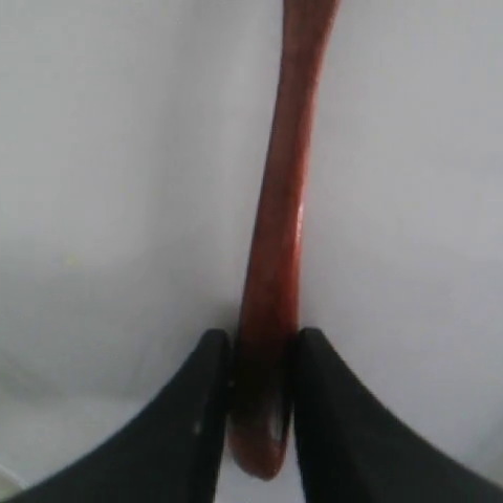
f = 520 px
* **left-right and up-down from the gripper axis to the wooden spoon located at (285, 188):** Right by 0.2 inches and up by 1.7 inches
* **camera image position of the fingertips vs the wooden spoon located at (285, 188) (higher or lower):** Lower
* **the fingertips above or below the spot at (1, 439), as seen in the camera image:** Above
